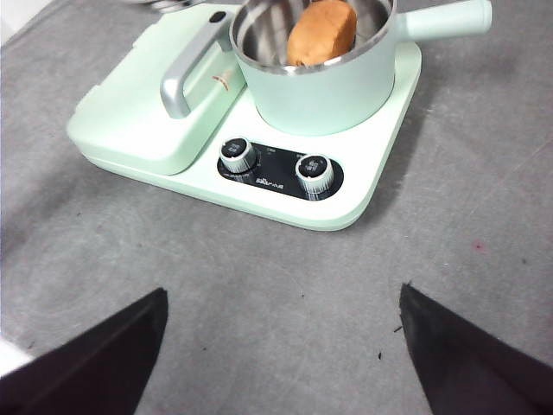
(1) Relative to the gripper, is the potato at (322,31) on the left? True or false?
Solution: false
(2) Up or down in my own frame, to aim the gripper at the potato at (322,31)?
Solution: up
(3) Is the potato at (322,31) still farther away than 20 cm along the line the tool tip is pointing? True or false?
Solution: true
